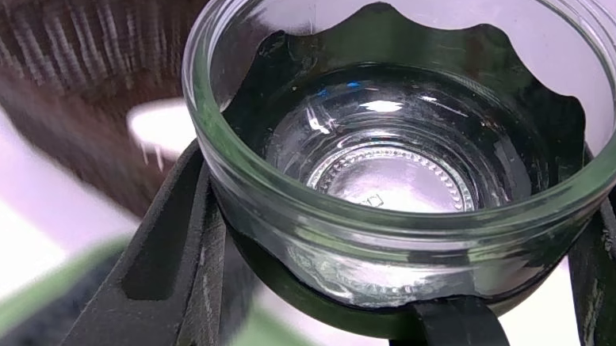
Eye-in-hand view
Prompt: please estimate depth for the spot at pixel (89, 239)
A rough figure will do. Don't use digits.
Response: fourteen inches

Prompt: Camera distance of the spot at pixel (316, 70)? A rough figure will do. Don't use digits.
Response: five inches

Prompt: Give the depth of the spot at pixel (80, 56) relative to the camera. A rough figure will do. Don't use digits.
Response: eighteen inches

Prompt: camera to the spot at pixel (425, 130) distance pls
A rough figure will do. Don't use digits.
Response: five inches

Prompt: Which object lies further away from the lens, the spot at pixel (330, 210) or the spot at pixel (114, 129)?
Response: the spot at pixel (114, 129)

